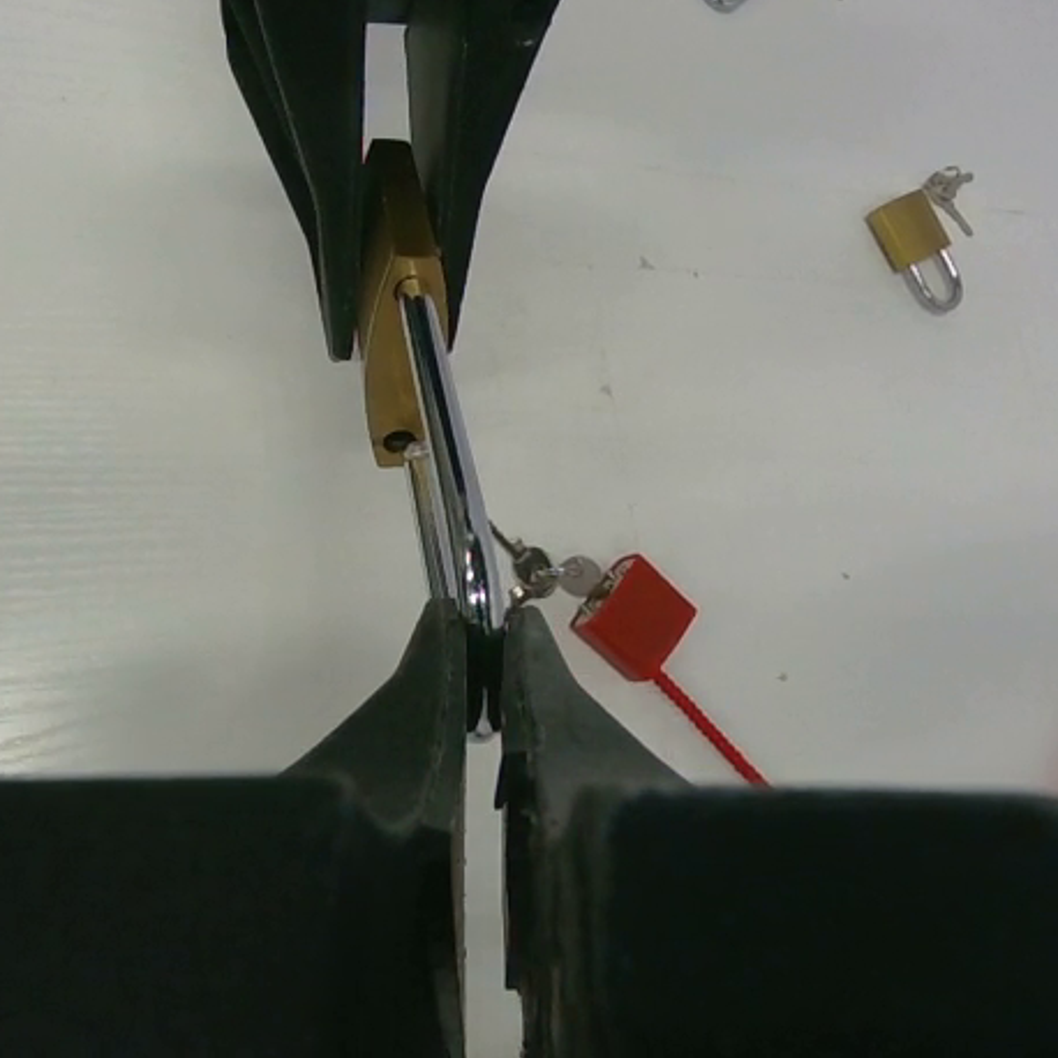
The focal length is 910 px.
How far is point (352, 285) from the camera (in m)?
0.195
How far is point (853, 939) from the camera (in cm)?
3.1
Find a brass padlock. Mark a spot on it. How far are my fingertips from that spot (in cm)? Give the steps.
Where the fingertips would meet: pixel (489, 629), depth ≈ 14.9 cm
Brass padlock: pixel (909, 229), depth ≈ 42.4 cm
Ahead = object depth − fingertip depth = 42.4 − 14.9 = 27.5 cm
Right of the fingertips ≈ 19.7 cm
Down from the fingertips ≈ -15.4 cm
Distance = √(ahead² + right² + down²) = √(27.5² + 19.7² + (-15.4)²) = 37.2 cm
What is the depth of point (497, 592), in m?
0.139
